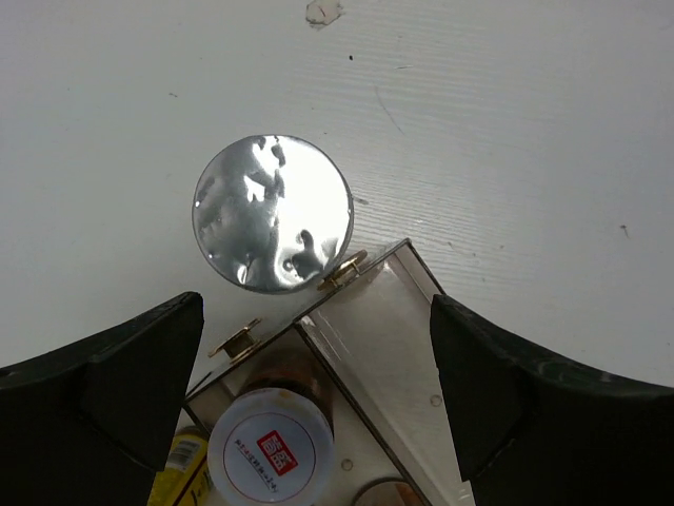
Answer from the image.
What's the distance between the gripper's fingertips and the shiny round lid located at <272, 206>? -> 38 millimetres
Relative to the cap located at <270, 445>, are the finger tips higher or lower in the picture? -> higher
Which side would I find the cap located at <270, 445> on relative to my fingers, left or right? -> left
